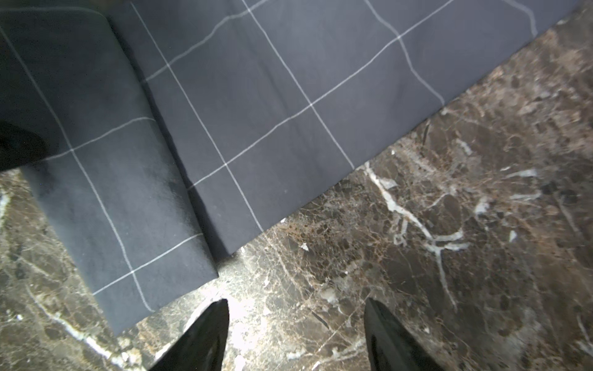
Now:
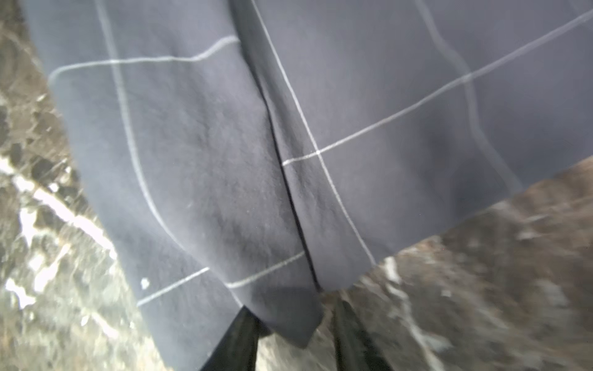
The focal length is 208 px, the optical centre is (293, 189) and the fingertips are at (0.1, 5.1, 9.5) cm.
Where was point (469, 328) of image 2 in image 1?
[408, 173]
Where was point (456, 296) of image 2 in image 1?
[399, 153]
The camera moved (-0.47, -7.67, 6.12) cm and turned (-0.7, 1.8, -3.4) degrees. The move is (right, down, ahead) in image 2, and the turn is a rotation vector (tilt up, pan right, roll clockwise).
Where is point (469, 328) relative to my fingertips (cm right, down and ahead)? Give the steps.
In image 1: (408, 173)
Lens distortion: small
Without the rotation = (408, 173) rotated by (0.7, -1.8, 3.4) degrees = (401, 177)
Disparity in y = 177 − 328 = -151 px
Pixels from centre = 177 − 189 = -12 px
Depth = (focal length × move down − pixels from centre × move ahead) / disparity = (208 × (-7.67) − (-12) × 6.12) / (-151) = (-1595.36 − (-73.44)) / (-151) = -1521.92 / (-151) = 10.1 cm
Right of the camera ≈ 8.6 cm
Down from the camera ≈ 6.3 cm
From the fingertips = (right, down, depth) − fingertips = (8.6, 6.3, 10.1) − (0.1, 5.1, 9.5) = (8.5, 1.2, 0.6) cm
Is that point where the fingertips would close? no
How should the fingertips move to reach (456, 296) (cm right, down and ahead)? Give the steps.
In image 1: (399, 153)
Lens distortion: small
Without the rotation = (399, 153) rotated by (0.7, -1.8, 3.4) degrees = (393, 157)
Disparity in y = 157 − 296 = -139 px
Pixels from centre = 157 − 189 = -32 px
Depth = (focal length × move down − pixels from centre × move ahead) / disparity = (208 × (-7.67) − (-32) × 6.12) / (-139) = (-1595.36 − (-195.84)) / (-139) = -1399.52 / (-139) = 10.1 cm
Right of the camera ≈ 8.0 cm
Down from the camera ≈ 4.9 cm
From the fingertips = (right, down, depth) − fingertips = (8.0, 4.9, 10.1) − (0.1, 5.1, 9.5) = (7.9, -0.2, 0.6) cm
Is that point where the fingertips would close? no
